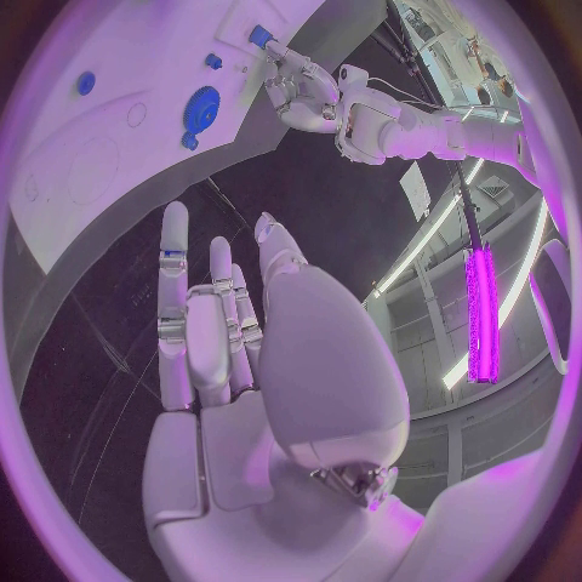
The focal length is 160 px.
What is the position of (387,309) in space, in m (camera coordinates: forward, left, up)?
(3.105, -2.177, -0.338)

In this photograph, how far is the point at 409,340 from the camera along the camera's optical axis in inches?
105.38

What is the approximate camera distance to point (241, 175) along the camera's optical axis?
840mm

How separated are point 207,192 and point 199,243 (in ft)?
0.90

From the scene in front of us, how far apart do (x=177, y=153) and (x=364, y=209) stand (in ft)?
3.42

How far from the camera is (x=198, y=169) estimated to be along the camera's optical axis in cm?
27.4

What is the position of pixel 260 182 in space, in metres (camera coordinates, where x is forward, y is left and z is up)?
(0.866, 0.148, 0.499)

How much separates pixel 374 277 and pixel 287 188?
0.78 m

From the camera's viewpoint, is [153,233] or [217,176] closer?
[153,233]

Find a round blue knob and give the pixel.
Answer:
(203, 109)

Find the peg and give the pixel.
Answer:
(258, 34)

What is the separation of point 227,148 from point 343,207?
814mm

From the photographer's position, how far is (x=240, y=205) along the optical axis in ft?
3.06

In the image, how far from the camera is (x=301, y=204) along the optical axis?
930 mm

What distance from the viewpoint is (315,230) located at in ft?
3.27

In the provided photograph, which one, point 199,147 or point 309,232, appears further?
point 309,232

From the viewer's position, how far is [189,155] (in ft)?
0.70

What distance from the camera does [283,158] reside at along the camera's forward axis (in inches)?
31.43

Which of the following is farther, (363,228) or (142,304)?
(363,228)
